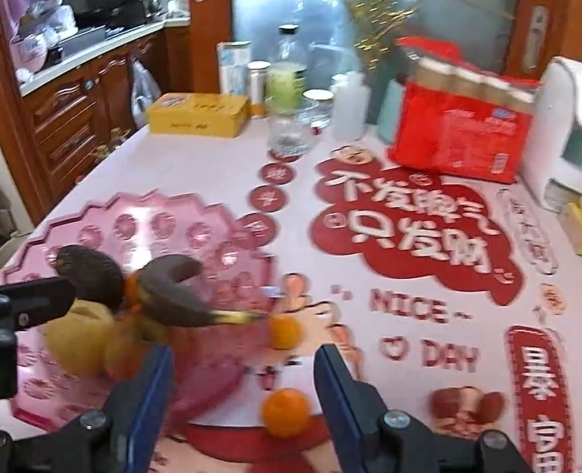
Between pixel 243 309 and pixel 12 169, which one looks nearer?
pixel 243 309

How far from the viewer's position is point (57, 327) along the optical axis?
22.9 centimetres

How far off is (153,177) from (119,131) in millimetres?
1283

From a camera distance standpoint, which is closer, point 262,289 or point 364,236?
point 262,289

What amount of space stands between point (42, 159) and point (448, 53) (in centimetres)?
131.7

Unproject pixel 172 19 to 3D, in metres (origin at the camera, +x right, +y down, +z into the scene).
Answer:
(-0.705, -1.417, 1.842)

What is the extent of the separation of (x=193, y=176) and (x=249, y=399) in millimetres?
350

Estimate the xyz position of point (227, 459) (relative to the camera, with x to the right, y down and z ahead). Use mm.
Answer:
(-46, 177, 233)

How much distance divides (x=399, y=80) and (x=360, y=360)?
516 mm

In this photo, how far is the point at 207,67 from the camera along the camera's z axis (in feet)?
2.27

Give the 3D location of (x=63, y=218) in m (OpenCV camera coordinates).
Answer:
(-0.248, -0.024, 0.325)

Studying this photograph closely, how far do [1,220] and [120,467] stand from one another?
154.9cm

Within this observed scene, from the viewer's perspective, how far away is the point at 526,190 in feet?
1.99

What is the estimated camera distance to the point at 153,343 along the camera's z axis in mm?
230

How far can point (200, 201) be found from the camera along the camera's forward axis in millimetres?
358

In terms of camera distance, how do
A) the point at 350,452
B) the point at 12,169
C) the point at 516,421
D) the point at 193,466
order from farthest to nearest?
the point at 12,169, the point at 516,421, the point at 193,466, the point at 350,452

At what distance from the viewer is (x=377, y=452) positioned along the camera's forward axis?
0.07m

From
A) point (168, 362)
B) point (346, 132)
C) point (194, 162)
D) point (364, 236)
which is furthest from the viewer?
point (346, 132)

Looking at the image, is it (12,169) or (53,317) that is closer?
(53,317)

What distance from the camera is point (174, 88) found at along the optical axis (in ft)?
6.83

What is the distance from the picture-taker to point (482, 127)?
0.53 metres

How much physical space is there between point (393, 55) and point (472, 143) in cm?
24.9

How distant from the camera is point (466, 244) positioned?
0.46 meters
